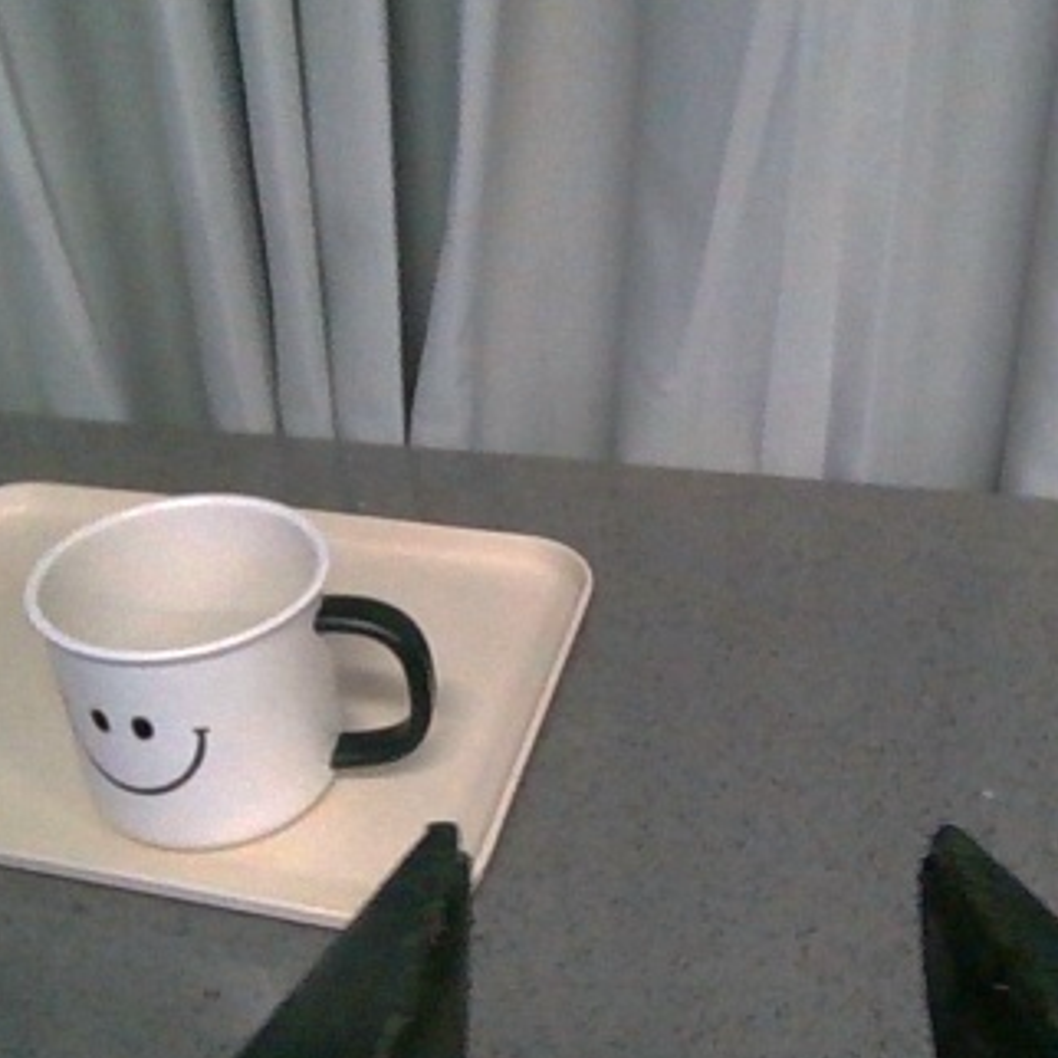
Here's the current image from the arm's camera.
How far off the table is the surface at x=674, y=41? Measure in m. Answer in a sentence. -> It's 0.208 m up.
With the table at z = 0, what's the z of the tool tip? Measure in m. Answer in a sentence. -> I'd estimate 0.233 m.
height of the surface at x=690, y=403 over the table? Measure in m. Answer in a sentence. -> Its height is 0.044 m.
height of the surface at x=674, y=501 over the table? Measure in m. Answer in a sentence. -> It's 0.000 m up.
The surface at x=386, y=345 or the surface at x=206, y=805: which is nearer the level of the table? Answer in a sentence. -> The surface at x=206, y=805 is lower.
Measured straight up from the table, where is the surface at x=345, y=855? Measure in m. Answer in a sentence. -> Its height is 0.000 m.
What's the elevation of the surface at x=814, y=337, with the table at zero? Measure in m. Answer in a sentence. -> Its height is 0.082 m.
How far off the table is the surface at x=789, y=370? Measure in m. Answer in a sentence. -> It's 0.065 m up.
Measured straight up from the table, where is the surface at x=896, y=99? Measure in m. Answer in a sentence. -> It's 0.187 m up.
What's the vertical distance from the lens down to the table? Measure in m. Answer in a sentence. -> The camera is at 0.305 m.
